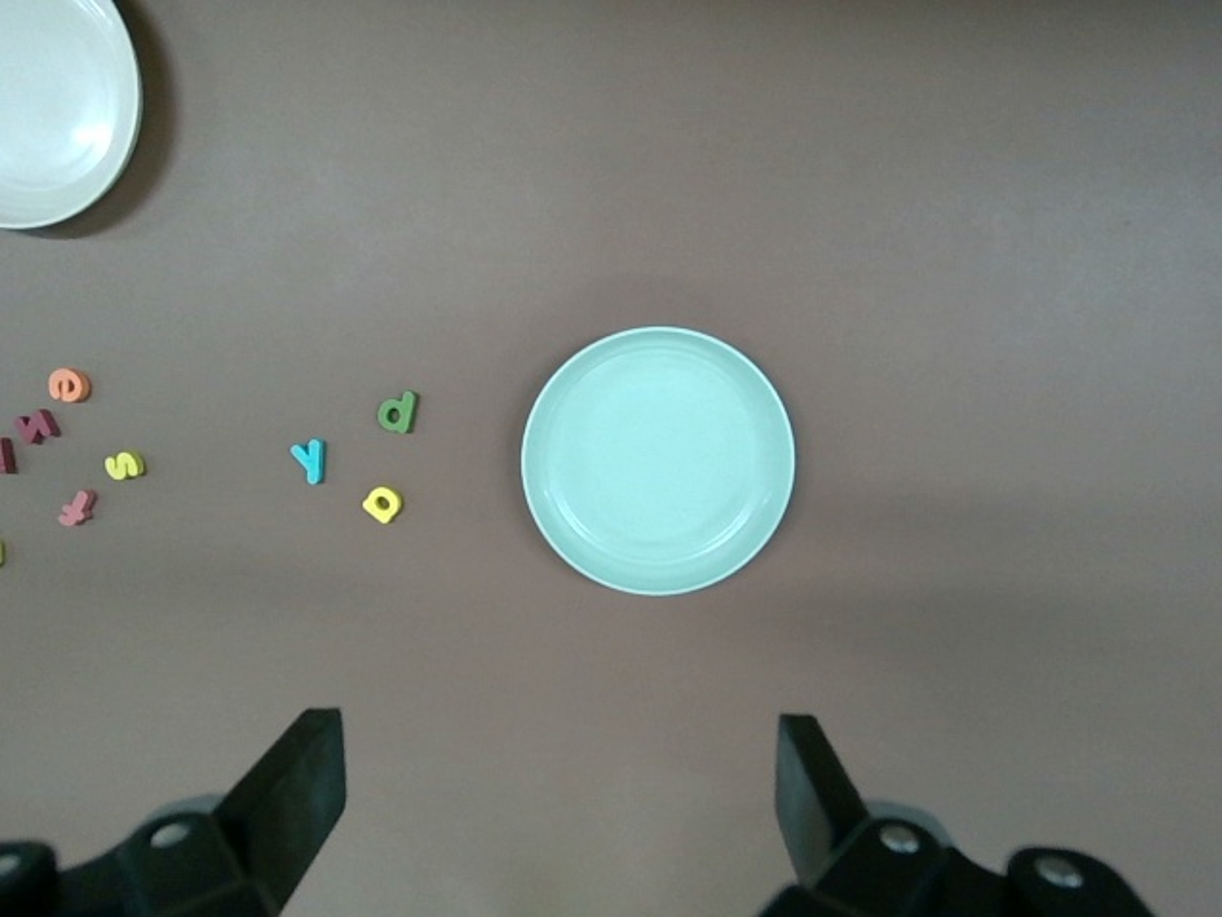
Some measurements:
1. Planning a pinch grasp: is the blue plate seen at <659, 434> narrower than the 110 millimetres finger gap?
No
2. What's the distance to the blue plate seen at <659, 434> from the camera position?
Roughly 556 millimetres
